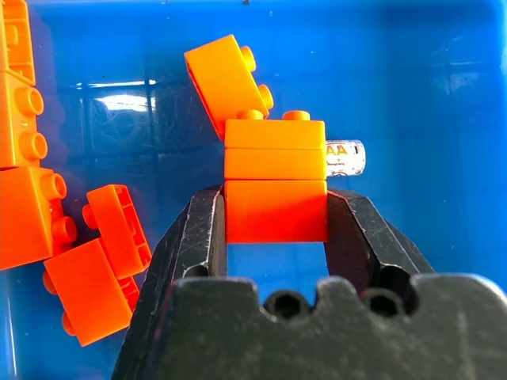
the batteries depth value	11.4 cm.
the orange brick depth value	9.7 cm.
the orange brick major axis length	3.1 cm.
